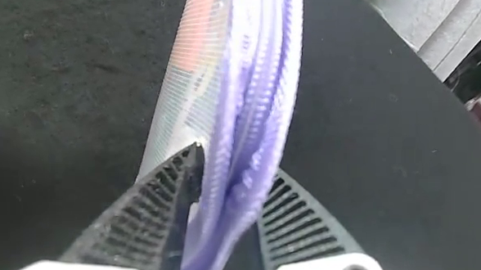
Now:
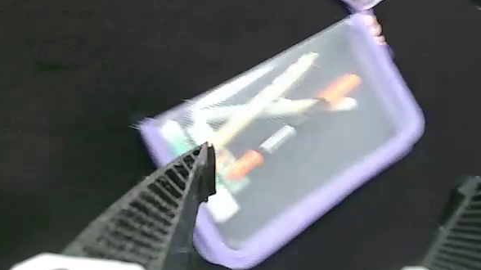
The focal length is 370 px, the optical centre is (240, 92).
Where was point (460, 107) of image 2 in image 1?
[448, 191]
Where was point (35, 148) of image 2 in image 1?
[61, 117]
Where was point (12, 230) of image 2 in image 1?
[15, 189]
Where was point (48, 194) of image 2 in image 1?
[61, 164]
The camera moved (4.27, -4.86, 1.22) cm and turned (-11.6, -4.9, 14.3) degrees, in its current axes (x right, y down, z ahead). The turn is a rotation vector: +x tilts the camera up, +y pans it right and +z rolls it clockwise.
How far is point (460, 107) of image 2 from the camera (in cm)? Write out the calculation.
In image 1: (448, 191)
Lens distortion: small
With the camera's turn undone = (448, 191) rotated by (11.6, 4.9, -14.3) degrees = (497, 58)
Parallax in y = 58 − 107 = -49 px
Pixels from centre = 58 − 92 = -34 px
Depth = (focal length × move down − pixels from centre × move ahead) ÷ parallax = (370 × (-4.86) − (-34) × 1.22) ÷ (-49) = (-1798.2 − (-41.48)) ÷ (-49) = -1756.72 ÷ (-49) = 35.9 cm
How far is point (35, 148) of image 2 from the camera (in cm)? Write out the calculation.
In image 1: (61, 117)
Lens distortion: small
With the camera's turn undone = (61, 117) rotated by (11.6, 4.9, -14.3) degrees = (101, 81)
Parallax in y = 81 − 148 = -67 px
Pixels from centre = 81 − 92 = -11 px
Depth = (focal length × move down − pixels from centre × move ahead) ÷ parallax = (370 × (-4.86) − (-11) × 1.22) ÷ (-67) = (-1798.2 − (-13.42)) ÷ (-67) = -1784.78 ÷ (-67) = 26.6 cm
